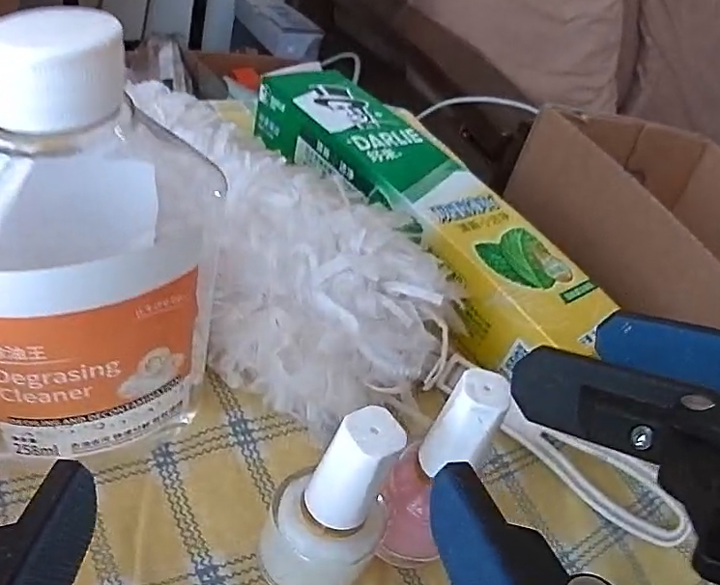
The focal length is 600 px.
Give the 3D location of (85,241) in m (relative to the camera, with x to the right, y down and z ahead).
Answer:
(-0.055, -0.011, 0.112)

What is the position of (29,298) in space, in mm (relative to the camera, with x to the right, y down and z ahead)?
(-69, 1, 111)

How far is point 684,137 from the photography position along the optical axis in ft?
1.553

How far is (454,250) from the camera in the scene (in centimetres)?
24.5

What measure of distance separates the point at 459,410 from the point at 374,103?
0.229 m

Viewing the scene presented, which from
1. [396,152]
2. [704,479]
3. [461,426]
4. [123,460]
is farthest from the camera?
[396,152]

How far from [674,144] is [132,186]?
19.59 inches

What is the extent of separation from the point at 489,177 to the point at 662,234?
28.8cm

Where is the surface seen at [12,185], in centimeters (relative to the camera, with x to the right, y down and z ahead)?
(-6.6, -2.2, 9.9)

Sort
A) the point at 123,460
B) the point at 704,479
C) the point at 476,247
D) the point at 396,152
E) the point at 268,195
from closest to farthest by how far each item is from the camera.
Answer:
the point at 704,479
the point at 123,460
the point at 268,195
the point at 476,247
the point at 396,152

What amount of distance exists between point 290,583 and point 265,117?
260 millimetres

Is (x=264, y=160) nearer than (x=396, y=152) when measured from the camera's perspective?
Yes

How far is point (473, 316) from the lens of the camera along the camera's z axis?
24.6 cm

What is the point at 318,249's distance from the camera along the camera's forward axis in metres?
0.190

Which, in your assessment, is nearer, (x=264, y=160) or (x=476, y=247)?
(x=264, y=160)

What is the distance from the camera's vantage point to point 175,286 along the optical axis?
0.444ft

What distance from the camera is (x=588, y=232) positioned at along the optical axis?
0.353m

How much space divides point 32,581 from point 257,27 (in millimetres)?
1002

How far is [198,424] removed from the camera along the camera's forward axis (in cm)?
19.5

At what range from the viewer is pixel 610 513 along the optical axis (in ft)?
0.686

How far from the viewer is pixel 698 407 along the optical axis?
0.099 m

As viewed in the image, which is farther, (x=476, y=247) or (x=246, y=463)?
(x=476, y=247)

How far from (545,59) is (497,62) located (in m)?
0.117
